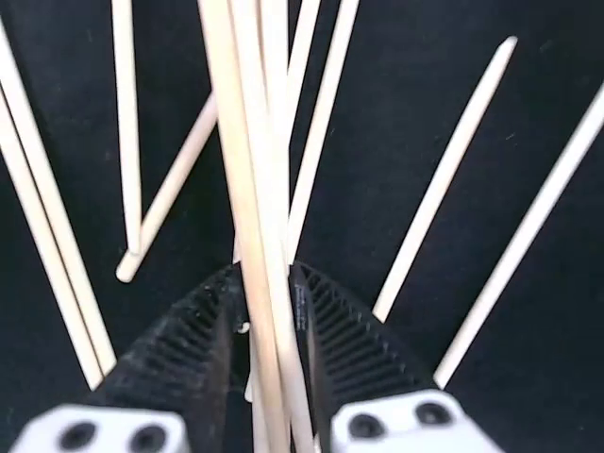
Query: i need the depth for the spot at (112, 231)
(in inches) Use a full sentence.
Result: From the look of it, the spot at (112, 231) is 6 in from the camera.
Query: how far away is the spot at (275, 279) from the camera in this shot
(in inches) Use a full sentence.
Result: The camera is separated from the spot at (275, 279) by 5 in.
Query: Report the depth difference of the spot at (595, 48) with respect to the spot at (127, 374). (in inches) Use a full sentence.
Result: Taking the spot at (127, 374) as the reference, the spot at (595, 48) is farther away by 3 in.
